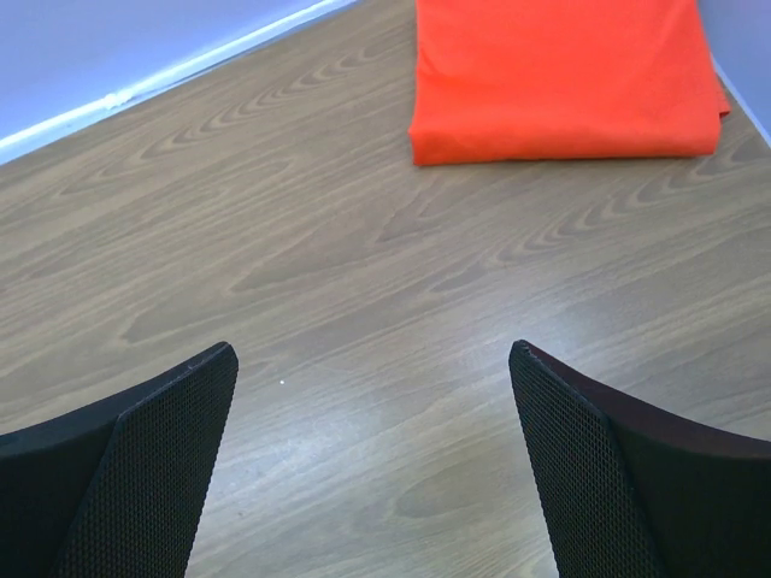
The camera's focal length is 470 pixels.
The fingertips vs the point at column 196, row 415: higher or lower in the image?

higher

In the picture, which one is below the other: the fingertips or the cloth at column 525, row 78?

the fingertips

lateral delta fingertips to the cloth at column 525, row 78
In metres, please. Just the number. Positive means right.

0.118

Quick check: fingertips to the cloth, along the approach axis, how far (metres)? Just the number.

0.291

